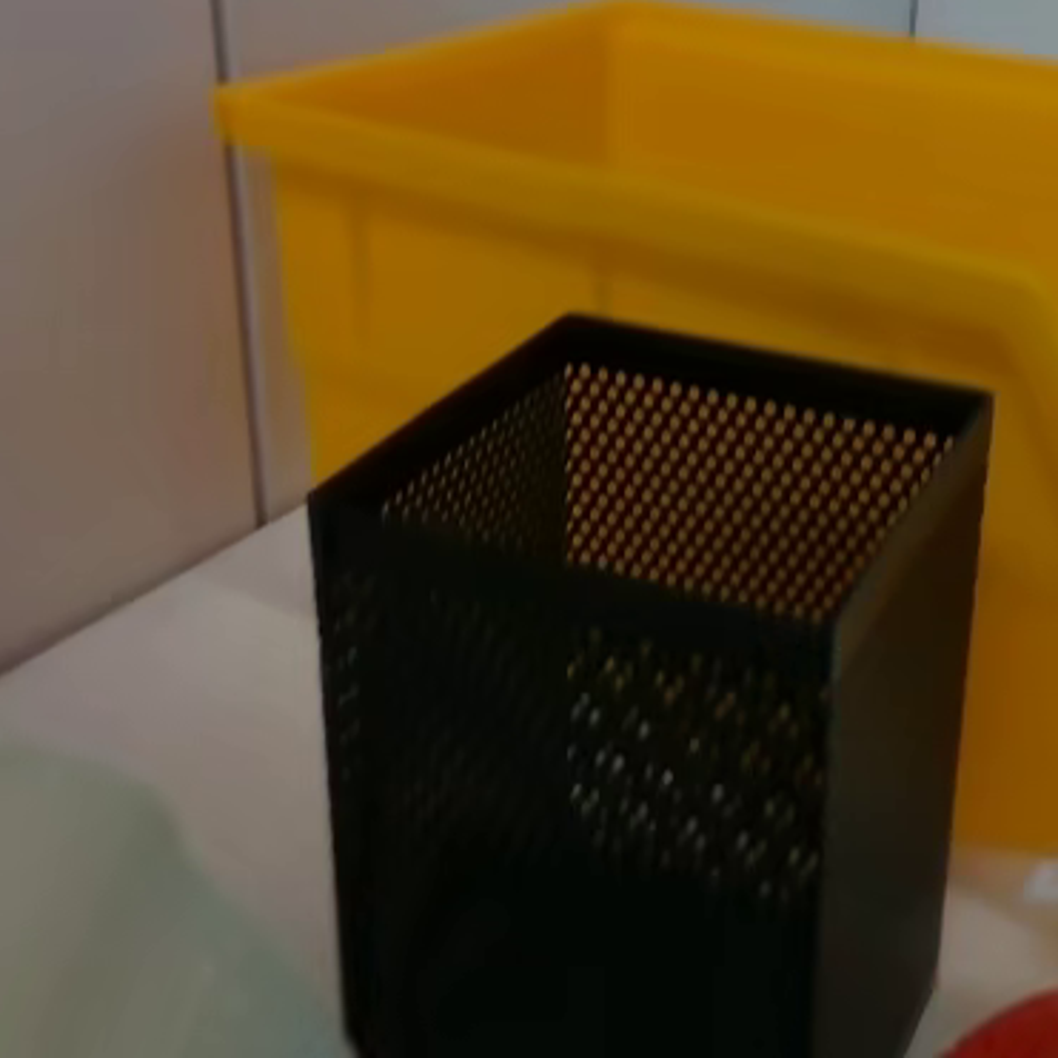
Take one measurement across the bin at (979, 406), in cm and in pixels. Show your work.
Actual size ~ 9.4 cm
Opposite edges: (323, 687), (962, 687)
Size in the image = 962 - 323 = 639 px
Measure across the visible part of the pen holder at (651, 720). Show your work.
Actual size ~ 9.5 cm
Opposite edges: (323, 687), (965, 687)
Size in the image = 965 - 323 = 642 px
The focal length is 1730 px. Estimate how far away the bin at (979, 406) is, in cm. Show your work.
Distance from the camera = focal length * actual size / size in the image = 1730 * 9.4 / 639 = 25.4 cm
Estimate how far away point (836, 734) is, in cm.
20.4
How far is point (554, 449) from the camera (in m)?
0.280
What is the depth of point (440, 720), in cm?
22.4
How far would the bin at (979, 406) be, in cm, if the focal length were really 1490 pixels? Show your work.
Distance from the camera = focal length * actual size / size in the image = 1490 * 9.4 / 639 = 21.9 cm
